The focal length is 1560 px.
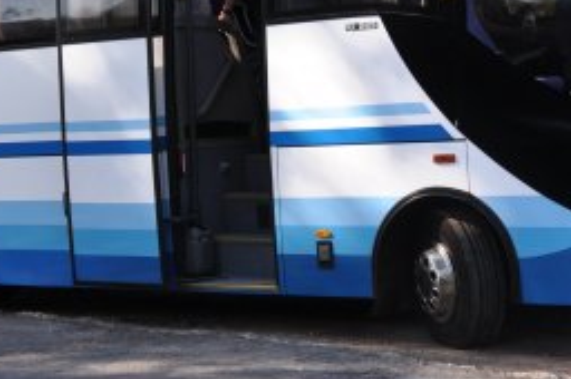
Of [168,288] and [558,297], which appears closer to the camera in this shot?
[558,297]

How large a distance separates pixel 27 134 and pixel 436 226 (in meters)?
3.54

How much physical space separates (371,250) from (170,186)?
70.5 inches

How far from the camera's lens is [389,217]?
9527 mm

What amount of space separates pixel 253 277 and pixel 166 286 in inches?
26.8

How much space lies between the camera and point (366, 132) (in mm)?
9583

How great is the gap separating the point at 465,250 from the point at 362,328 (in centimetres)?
175

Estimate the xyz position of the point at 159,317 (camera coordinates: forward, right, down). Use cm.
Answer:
(1196, -96, 97)

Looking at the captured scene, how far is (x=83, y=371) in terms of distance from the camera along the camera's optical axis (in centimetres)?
892

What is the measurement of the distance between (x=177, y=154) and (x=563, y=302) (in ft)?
10.1

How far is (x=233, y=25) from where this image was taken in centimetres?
1073

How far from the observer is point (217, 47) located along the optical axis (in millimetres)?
10988

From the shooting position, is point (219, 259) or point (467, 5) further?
point (219, 259)

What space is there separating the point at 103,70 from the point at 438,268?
2.98 m

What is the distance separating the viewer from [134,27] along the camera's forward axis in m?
10.8

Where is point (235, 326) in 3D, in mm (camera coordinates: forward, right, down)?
(11218, -360, 975)

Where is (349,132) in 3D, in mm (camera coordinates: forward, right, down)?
(9672, 391, -352)

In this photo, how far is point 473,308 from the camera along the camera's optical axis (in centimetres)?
927

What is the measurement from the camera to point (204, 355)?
30.7ft

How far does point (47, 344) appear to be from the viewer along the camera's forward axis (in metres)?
9.98
